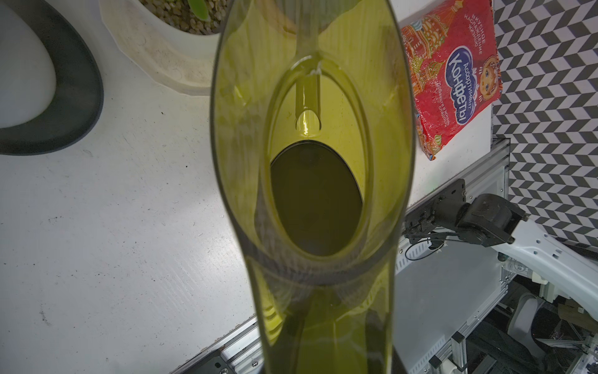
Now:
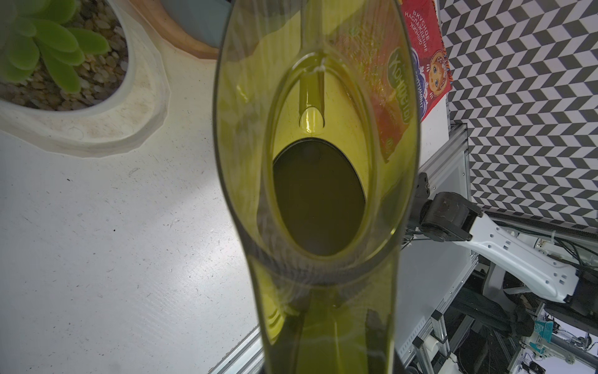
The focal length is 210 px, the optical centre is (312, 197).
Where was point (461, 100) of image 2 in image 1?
[506, 114]
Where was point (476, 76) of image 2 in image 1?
[526, 90]
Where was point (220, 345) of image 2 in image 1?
[248, 304]
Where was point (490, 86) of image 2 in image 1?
[540, 101]
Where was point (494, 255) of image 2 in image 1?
[540, 264]
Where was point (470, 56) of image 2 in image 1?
[520, 70]
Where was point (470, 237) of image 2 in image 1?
[512, 239]
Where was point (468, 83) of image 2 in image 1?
[516, 97]
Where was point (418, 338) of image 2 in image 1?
[435, 357]
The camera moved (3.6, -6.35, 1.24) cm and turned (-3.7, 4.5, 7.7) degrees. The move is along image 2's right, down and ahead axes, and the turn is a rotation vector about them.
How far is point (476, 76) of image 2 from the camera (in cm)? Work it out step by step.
Same point in image 1: (526, 90)
Lens distortion: small, but non-square pixels can throw off triangulation
Depth by eye ≈ 51.4 cm
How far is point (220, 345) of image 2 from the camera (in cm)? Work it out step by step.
Same point in image 1: (248, 304)
Lens distortion: small, but non-square pixels can throw off triangulation
Depth by eye ≈ 33.1 cm
